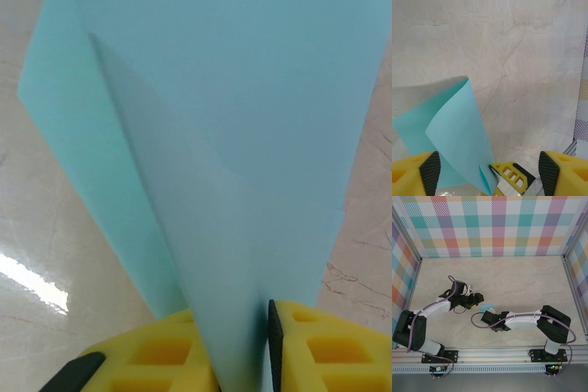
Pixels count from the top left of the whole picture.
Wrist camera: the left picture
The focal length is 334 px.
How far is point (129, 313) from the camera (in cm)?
9.2
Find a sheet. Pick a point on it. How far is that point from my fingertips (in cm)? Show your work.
Where the fingertips would meet: pixel (249, 316), depth ≈ 9.3 cm
Sheet: pixel (231, 114), depth ≈ 9.3 cm
Forward = object depth − fingertip depth = 9.3 − 9.3 = 0.0 cm
Right of the fingertips ≈ -0.5 cm
Down from the fingertips ≈ -5.7 cm
Distance = √(forward² + right² + down²) = √(0.0² + (-0.5)² + (-5.7)²) = 5.7 cm
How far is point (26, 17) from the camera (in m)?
0.082
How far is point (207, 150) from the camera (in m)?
0.092
